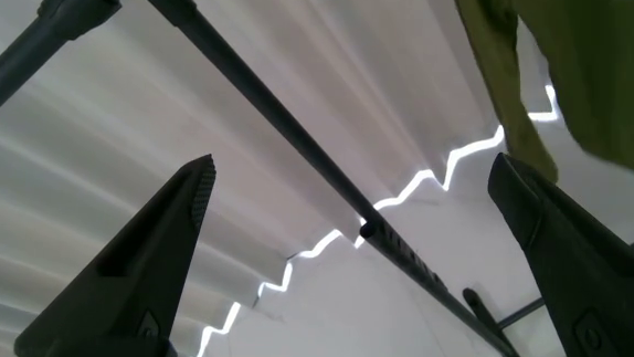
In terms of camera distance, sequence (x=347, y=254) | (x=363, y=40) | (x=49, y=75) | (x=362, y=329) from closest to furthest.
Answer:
(x=49, y=75) → (x=363, y=40) → (x=362, y=329) → (x=347, y=254)

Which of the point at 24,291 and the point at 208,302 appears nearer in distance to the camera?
the point at 24,291

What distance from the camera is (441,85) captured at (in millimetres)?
1148

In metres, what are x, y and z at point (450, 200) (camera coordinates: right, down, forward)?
(0.475, 0.079, 1.272)

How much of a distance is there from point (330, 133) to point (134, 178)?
601 mm

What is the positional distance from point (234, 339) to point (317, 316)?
410 mm

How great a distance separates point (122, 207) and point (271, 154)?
1.533ft

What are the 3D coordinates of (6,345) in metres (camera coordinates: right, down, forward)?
(-1.043, 0.561, 1.231)

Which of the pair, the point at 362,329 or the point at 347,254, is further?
the point at 347,254

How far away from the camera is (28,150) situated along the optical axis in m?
0.91

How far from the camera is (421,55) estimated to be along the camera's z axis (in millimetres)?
1070

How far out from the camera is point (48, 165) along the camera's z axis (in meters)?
0.94

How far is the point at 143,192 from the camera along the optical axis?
1075 mm

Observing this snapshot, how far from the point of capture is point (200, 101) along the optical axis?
976 millimetres

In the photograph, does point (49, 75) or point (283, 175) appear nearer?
point (49, 75)

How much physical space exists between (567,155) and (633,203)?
0.752 feet

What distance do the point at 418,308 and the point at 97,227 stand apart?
3.312 feet

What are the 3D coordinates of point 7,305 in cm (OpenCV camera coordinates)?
(-96.5, 39.7, 114.0)

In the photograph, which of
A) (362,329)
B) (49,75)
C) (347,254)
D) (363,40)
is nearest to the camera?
(49,75)

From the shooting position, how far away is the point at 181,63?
90.8cm

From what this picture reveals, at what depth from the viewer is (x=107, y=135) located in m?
0.95

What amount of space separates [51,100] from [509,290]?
1.29 m

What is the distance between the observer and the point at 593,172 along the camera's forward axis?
1.04m
